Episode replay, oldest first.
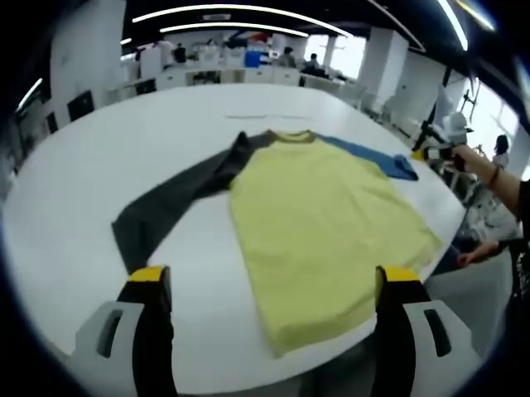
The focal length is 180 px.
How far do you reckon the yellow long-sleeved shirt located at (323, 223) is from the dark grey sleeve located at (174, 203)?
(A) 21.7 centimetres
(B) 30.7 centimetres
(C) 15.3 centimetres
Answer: (A) 21.7 centimetres
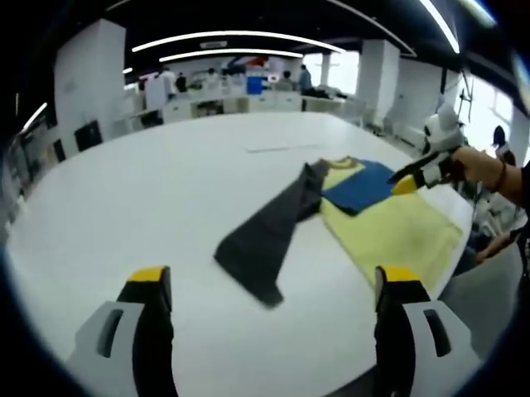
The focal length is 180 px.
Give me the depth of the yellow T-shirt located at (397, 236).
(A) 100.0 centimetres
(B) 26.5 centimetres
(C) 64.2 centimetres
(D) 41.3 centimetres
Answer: (B) 26.5 centimetres
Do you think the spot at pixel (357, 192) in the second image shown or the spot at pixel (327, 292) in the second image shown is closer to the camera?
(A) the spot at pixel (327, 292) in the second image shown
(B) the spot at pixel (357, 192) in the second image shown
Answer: (A) the spot at pixel (327, 292) in the second image shown
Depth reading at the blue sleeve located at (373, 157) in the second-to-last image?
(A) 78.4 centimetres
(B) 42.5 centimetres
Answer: (B) 42.5 centimetres
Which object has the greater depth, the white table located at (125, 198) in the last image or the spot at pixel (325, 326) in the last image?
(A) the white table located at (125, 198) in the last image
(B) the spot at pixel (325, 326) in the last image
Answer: (A) the white table located at (125, 198) in the last image
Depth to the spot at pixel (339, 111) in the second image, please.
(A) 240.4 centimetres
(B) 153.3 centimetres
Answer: (A) 240.4 centimetres
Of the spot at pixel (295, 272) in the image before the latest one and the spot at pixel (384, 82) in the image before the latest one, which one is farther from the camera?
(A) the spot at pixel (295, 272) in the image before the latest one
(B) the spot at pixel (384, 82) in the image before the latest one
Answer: (B) the spot at pixel (384, 82) in the image before the latest one
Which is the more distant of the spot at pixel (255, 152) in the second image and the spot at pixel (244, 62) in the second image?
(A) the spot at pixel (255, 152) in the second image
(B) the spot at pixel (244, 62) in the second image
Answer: (B) the spot at pixel (244, 62) in the second image
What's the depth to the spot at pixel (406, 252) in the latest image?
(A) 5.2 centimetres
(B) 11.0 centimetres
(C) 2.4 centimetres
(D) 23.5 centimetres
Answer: (D) 23.5 centimetres
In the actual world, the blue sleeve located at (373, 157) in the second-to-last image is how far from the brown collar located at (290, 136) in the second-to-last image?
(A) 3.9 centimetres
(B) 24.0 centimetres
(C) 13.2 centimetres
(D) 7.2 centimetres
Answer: (B) 24.0 centimetres
